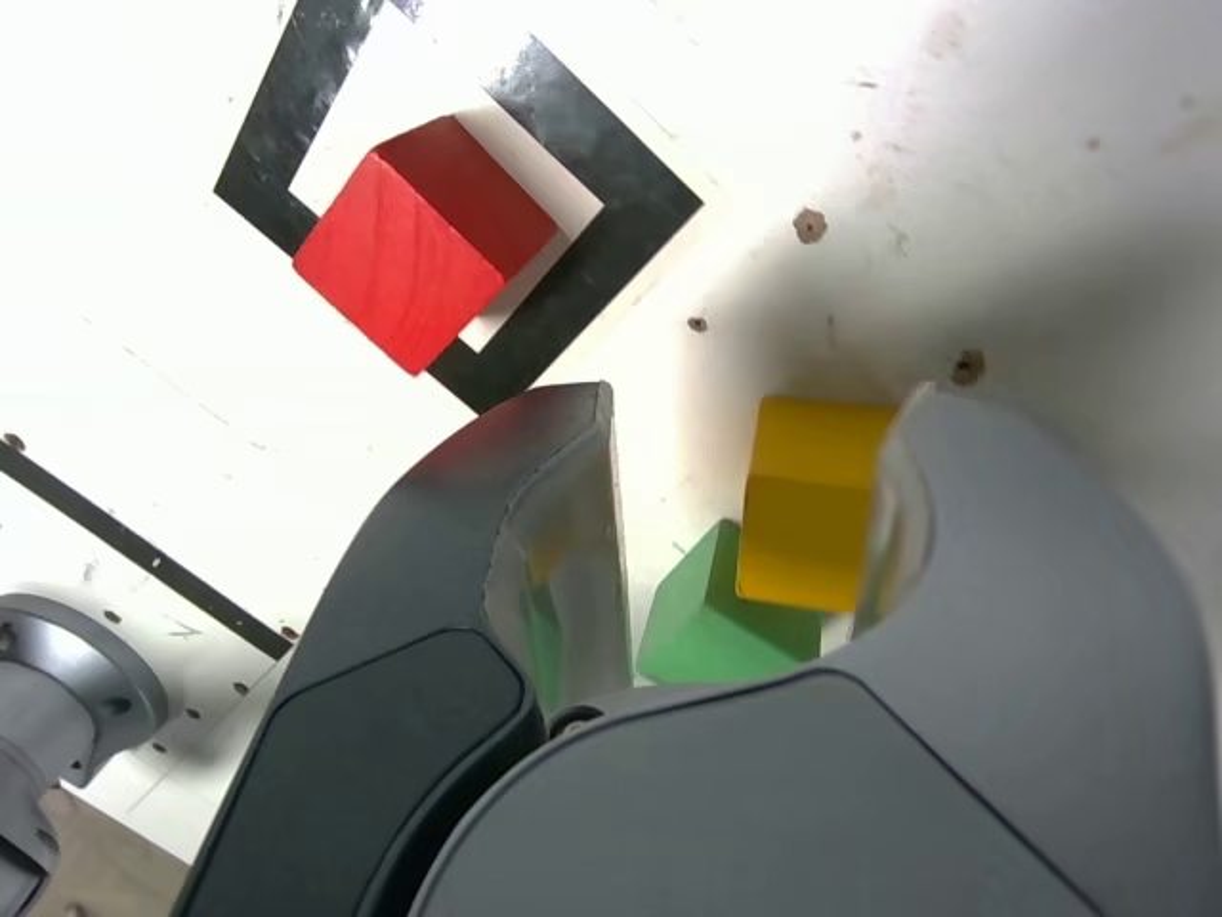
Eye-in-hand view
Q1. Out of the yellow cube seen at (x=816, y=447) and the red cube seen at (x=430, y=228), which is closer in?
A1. red cube

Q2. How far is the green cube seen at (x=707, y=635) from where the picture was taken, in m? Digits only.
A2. 0.207

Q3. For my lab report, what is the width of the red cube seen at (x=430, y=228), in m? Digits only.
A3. 0.054

